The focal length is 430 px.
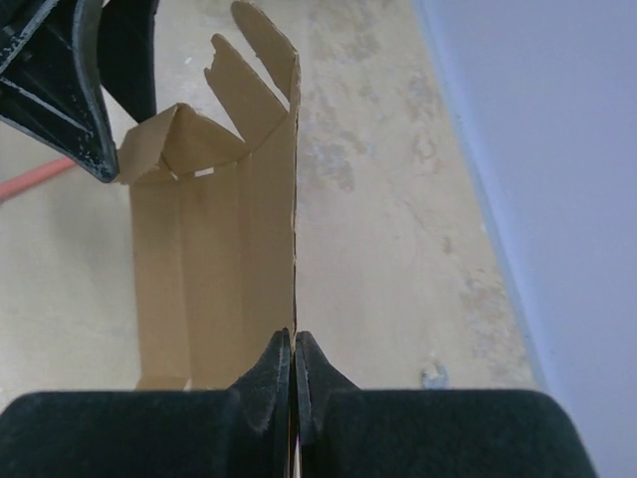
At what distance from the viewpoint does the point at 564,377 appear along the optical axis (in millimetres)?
595

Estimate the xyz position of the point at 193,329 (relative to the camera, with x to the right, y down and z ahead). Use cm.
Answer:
(-9.1, 6.5, 30.8)

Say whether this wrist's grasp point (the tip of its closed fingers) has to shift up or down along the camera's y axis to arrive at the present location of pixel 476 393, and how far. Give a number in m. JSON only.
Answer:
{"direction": "up", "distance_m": 0.025}

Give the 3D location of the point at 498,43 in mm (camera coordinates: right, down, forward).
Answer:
(223, -244, 548)

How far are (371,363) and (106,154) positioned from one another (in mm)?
358

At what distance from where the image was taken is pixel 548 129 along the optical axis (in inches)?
20.66

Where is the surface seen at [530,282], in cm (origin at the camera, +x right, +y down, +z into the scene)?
(28.8, 5.9, 59.7)

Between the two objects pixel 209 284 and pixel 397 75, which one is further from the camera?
pixel 397 75

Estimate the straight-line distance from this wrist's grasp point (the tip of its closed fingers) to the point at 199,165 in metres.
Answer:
0.192

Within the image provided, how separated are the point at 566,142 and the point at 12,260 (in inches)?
23.10

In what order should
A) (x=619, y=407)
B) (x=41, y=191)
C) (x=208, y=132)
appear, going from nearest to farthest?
(x=208, y=132) < (x=41, y=191) < (x=619, y=407)

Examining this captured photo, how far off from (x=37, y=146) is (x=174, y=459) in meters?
0.437

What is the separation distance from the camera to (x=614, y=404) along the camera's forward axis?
21.55 inches

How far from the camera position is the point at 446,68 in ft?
1.982

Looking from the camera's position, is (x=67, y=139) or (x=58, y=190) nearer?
(x=67, y=139)

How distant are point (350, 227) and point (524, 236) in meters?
0.255

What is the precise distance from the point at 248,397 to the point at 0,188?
1.269ft

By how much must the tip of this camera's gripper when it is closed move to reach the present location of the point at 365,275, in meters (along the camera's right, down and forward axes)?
(0.063, 0.004, 0.357)

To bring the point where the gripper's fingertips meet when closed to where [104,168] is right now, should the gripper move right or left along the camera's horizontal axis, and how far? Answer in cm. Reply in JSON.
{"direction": "left", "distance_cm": 12.2}

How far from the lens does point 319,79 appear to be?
1.691 feet

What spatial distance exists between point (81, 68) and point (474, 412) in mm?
245

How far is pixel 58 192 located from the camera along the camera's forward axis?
1.248ft

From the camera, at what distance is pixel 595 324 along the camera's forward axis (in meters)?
0.540

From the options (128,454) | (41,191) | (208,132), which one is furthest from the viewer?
(41,191)

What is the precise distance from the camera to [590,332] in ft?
1.801

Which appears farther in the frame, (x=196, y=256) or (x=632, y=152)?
(x=632, y=152)

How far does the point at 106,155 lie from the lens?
253mm
